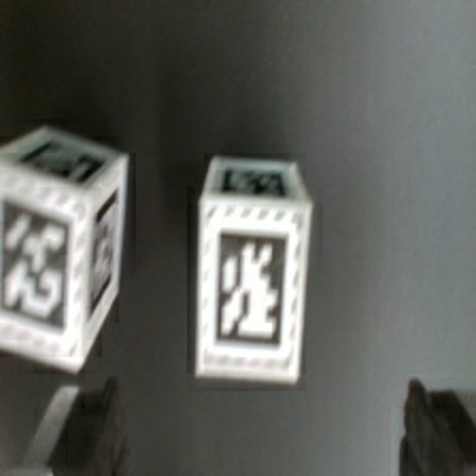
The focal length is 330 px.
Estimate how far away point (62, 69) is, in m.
0.12
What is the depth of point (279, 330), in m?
0.10
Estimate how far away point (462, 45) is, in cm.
11.7
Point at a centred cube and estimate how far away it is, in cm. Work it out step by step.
Location: (256, 215)
Endpoints: (198, 266), (304, 272)
Apparent size = sqrt((304 - 198)^2 + (272 - 266)^2) = 106 px
True size ≈ 3.1 cm
Distance from the camera = focal length * true size / apparent size = 330 * 3.1 / 106 = 9.7 cm
